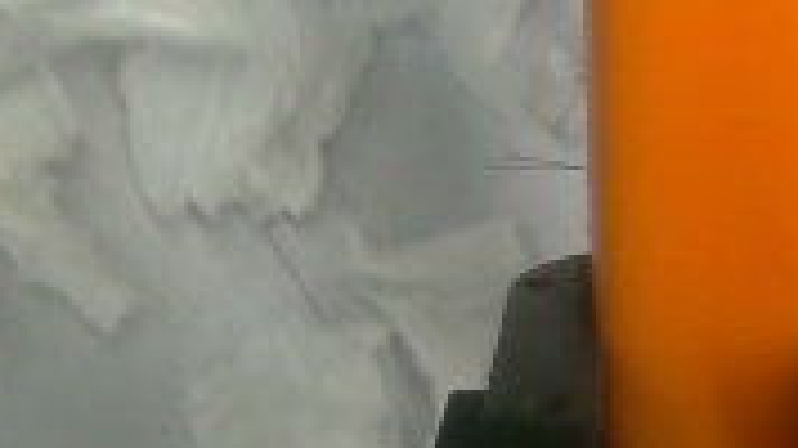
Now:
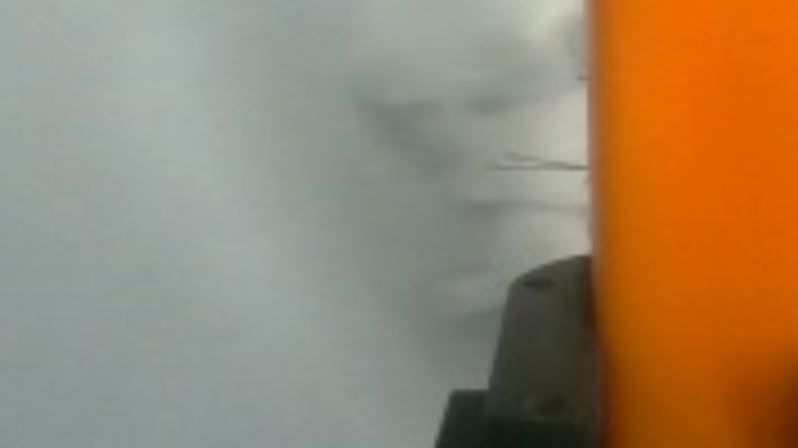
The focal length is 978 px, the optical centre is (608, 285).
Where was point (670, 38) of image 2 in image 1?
moved
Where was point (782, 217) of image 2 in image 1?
moved
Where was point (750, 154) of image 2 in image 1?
moved
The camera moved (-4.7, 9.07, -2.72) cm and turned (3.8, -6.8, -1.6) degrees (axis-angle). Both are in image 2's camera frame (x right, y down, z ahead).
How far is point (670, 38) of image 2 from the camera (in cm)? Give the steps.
In image 1: it moved, so can't triangulate
Depth: about 8.1 cm
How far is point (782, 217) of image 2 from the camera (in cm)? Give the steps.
In image 1: it moved, so can't triangulate
Depth: about 8.5 cm
